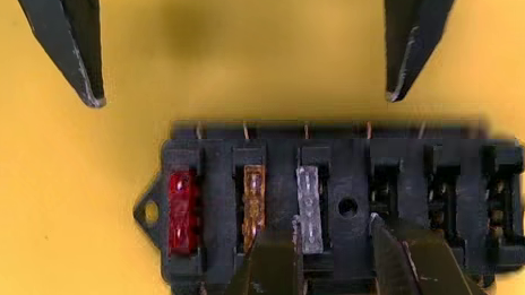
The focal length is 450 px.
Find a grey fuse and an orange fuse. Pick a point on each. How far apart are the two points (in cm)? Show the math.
Grey fuse: pixel (310, 208), depth ≈ 11.4 cm
Orange fuse: pixel (255, 206), depth ≈ 11.2 cm
Offset in the image plane ≈ 1.4 cm
Depth offset = 11.4 − 11.2 = 0.2 cm
Distance = √(offset in the image plane² + depth offset²) = √(1.4² + 0.2²) = 1.4 cm
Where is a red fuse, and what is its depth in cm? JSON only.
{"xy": [182, 210], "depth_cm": 10.9}
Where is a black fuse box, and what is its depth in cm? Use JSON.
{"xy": [343, 261], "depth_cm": 11.5}
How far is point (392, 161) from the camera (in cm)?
11.5
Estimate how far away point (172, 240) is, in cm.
10.9
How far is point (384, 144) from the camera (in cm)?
11.6
